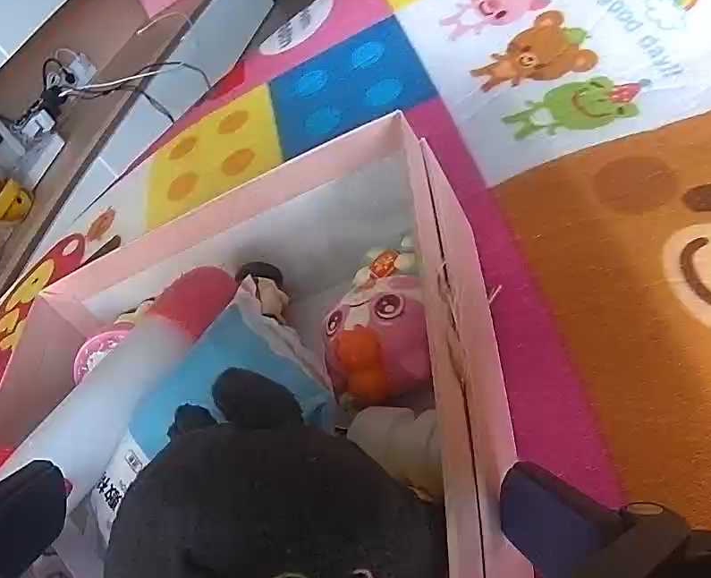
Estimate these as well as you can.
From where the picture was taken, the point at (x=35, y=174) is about 1.5m away.
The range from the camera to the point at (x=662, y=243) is 0.2m.
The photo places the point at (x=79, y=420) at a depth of 0.2m.
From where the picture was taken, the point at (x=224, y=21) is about 2.0m away.
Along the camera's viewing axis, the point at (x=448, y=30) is 0.4m out.
